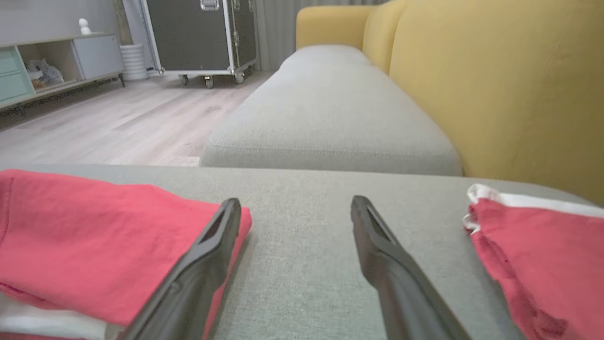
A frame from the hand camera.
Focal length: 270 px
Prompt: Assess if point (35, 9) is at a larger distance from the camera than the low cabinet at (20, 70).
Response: Yes

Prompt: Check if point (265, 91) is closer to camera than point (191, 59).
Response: Yes

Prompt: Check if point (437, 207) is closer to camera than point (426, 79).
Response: Yes

